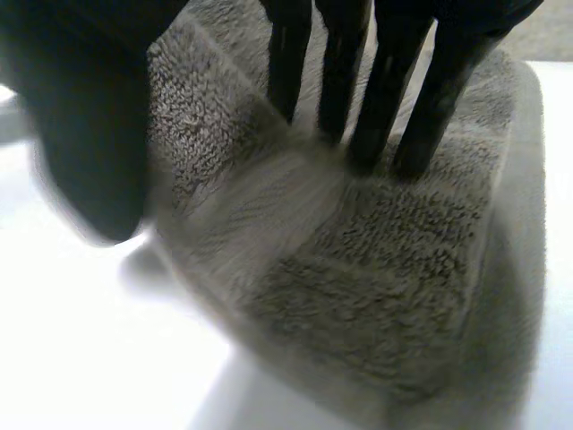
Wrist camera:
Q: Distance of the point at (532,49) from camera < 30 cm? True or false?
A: False.
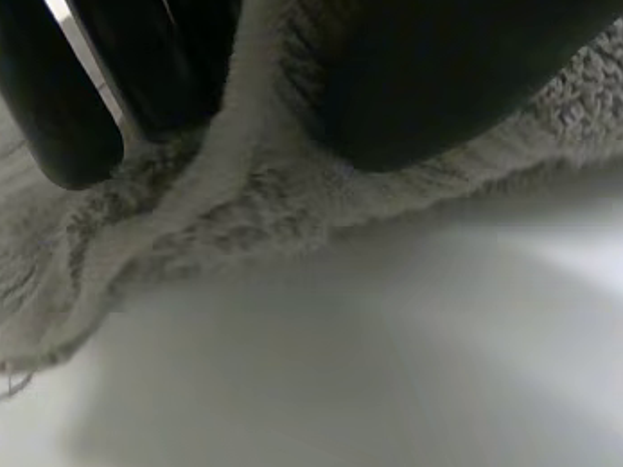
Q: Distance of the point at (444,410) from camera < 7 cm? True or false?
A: False.
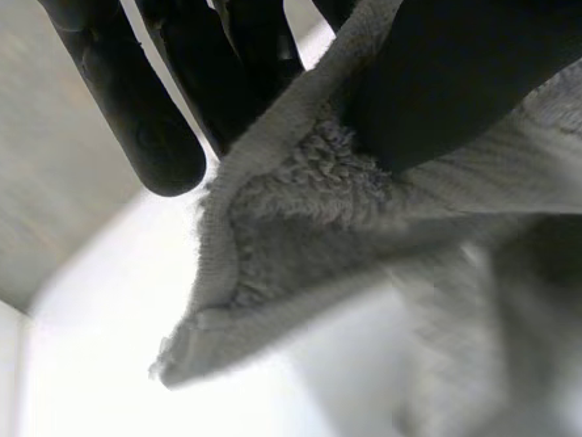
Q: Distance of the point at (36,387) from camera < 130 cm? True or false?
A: True.
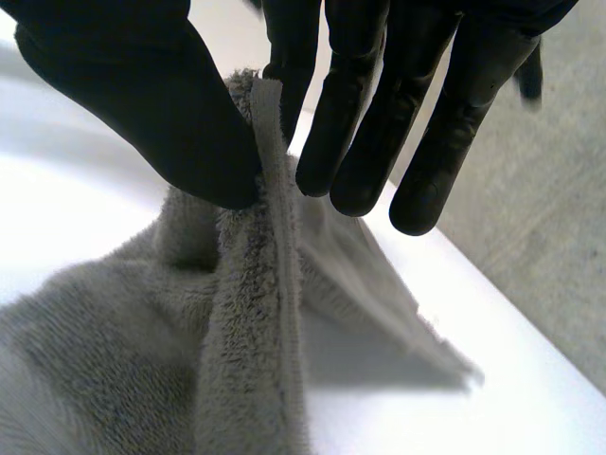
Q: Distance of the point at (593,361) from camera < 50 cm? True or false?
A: False.
